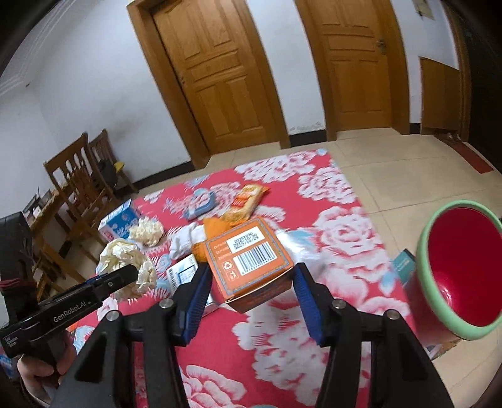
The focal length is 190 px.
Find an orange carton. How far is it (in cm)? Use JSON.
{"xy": [248, 260], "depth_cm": 10.9}
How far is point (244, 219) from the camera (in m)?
0.301
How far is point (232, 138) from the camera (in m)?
1.900
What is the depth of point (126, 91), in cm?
127.5
